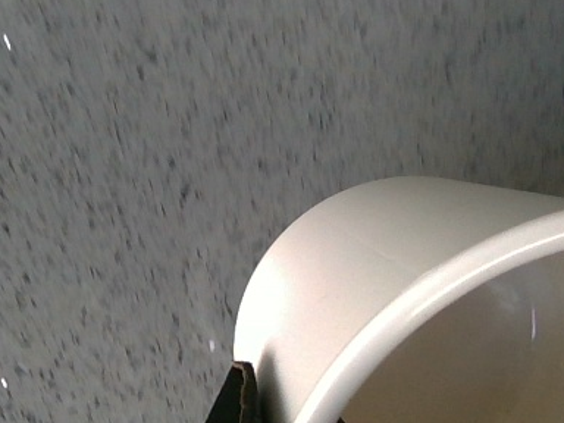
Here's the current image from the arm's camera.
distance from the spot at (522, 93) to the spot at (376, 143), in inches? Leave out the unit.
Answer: 2.4
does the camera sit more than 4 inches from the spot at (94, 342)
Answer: yep
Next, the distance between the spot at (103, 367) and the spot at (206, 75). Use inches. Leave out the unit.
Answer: 4.3
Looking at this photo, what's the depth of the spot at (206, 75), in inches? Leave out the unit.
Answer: 8.3
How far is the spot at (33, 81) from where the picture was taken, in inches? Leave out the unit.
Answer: 7.8
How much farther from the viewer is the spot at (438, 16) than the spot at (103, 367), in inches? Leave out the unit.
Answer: 1.3
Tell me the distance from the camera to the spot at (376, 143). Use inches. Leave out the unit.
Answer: 8.8
